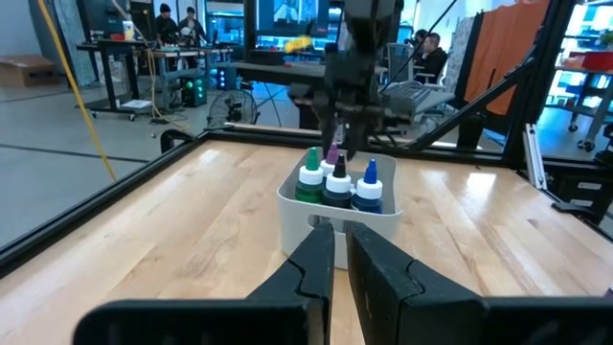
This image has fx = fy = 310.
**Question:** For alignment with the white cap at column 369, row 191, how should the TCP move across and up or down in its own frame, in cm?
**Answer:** Right 5.5 centimeters, then down 7.5 centimeters

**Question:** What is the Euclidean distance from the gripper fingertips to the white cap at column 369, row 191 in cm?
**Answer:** About 23.5 centimeters

